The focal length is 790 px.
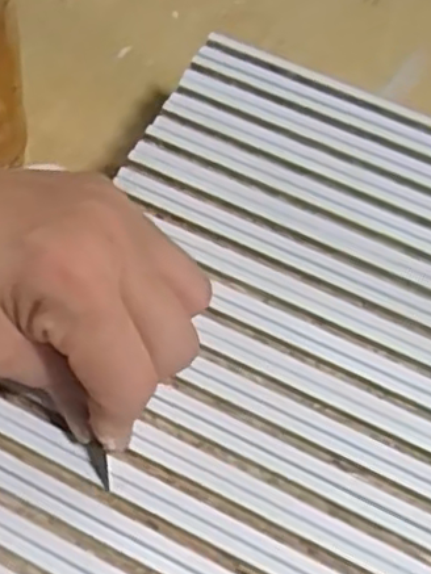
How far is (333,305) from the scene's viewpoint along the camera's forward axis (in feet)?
1.074

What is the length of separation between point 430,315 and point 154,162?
0.130 meters

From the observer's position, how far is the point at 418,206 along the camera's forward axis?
0.348 meters

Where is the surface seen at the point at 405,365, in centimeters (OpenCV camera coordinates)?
(7.3, 2.9, 32.3)

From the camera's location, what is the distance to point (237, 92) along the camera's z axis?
1.177ft

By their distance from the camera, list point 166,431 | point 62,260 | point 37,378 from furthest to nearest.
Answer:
point 166,431
point 37,378
point 62,260

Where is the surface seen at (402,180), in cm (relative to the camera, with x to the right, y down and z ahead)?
(8.2, -4.8, 35.3)

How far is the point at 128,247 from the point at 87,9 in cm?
26.8

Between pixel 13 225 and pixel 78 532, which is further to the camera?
pixel 78 532

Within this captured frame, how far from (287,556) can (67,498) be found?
7.8 centimetres

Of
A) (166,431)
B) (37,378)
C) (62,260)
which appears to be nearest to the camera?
(62,260)

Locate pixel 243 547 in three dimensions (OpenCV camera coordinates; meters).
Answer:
(0.009, 0.087, 0.290)

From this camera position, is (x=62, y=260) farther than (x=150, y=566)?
No

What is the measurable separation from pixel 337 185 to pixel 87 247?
0.150 metres

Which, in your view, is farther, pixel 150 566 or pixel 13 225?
pixel 150 566

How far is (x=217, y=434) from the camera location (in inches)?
11.92

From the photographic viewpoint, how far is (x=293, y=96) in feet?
1.184

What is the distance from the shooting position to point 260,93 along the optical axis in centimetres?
35.9

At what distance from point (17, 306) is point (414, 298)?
0.551ft

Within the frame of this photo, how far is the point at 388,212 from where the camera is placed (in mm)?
346

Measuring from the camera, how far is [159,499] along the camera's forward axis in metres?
0.291

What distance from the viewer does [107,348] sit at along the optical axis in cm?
23.9

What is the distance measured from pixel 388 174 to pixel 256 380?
11.2 centimetres
